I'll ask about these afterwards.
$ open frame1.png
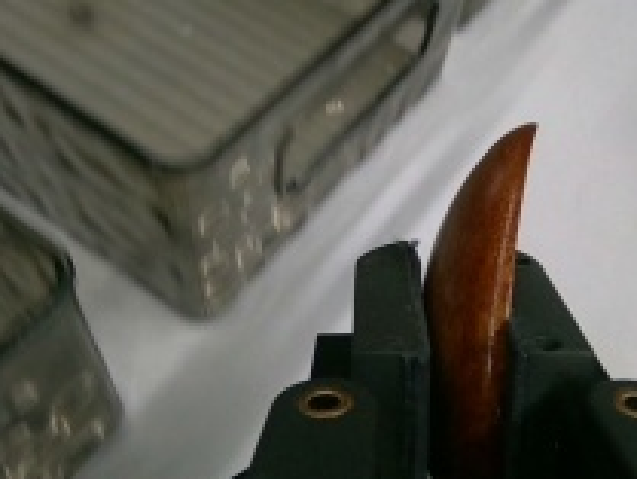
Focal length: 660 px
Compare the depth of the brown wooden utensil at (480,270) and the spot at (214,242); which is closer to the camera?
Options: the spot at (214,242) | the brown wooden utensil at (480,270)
the brown wooden utensil at (480,270)
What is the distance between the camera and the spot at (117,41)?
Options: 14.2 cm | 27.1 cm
27.1 cm
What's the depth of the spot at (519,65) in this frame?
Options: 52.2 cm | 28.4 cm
28.4 cm
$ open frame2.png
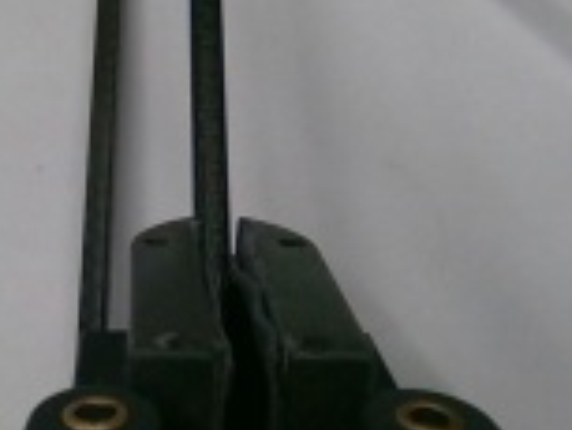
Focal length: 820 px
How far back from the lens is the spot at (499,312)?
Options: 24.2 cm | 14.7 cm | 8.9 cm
14.7 cm
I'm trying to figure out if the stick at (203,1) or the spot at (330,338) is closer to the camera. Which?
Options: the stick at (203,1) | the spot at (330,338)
the spot at (330,338)
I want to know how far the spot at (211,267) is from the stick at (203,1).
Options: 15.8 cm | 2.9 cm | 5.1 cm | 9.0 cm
5.1 cm
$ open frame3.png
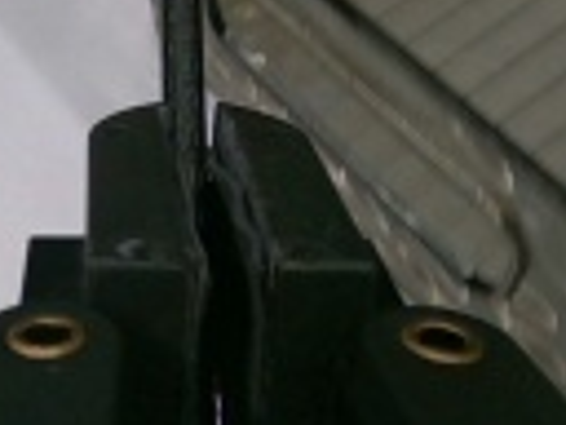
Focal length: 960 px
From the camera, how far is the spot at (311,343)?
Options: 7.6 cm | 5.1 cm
7.6 cm
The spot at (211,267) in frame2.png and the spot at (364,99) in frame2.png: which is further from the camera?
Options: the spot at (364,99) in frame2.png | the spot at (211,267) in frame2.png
the spot at (364,99) in frame2.png
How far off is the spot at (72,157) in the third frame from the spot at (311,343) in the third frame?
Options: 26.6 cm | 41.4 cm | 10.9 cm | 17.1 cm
17.1 cm
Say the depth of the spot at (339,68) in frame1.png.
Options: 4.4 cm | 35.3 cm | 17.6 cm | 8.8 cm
17.6 cm
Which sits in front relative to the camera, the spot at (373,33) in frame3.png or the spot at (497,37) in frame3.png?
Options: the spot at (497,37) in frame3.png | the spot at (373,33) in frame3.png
the spot at (373,33) in frame3.png
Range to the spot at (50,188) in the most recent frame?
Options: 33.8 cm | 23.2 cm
23.2 cm
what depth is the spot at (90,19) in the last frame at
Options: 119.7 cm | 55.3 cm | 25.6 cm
25.6 cm
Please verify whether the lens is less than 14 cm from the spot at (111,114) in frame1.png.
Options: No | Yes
No
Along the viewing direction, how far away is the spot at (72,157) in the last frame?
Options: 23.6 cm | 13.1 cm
23.6 cm
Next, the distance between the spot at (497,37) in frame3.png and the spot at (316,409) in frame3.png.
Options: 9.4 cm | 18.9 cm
18.9 cm
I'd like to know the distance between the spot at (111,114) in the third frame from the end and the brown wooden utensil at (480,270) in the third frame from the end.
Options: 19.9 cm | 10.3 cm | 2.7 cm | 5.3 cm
19.9 cm
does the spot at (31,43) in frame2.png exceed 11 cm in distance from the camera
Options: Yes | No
Yes
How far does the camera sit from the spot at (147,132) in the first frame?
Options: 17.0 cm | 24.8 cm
24.8 cm
